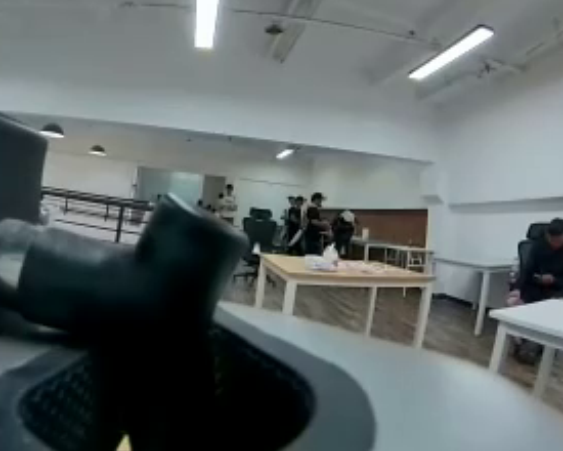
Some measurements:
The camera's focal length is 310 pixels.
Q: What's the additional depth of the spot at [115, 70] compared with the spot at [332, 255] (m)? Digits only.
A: 1.31
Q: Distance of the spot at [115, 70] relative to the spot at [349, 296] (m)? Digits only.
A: 5.22
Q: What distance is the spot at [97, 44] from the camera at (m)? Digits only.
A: 3.82
